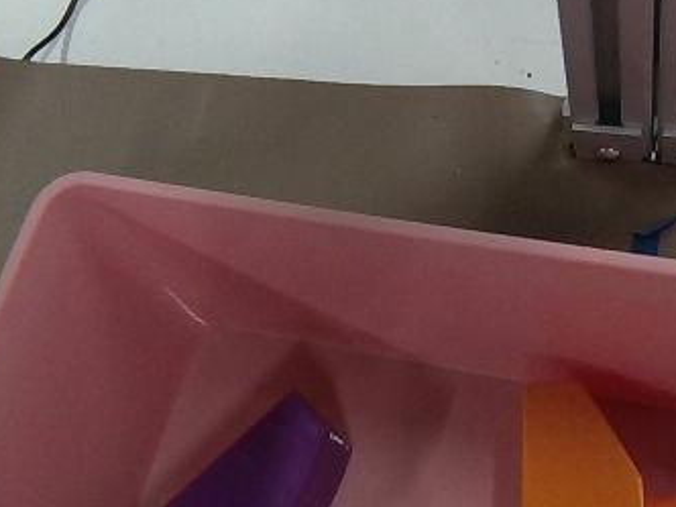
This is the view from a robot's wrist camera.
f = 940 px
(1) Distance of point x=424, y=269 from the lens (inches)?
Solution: ~10.9 inches
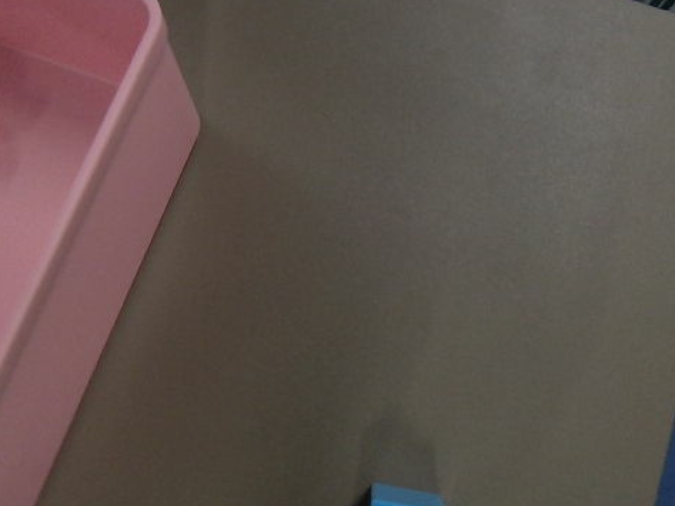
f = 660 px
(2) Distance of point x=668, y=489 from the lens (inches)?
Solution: ~11.6 inches
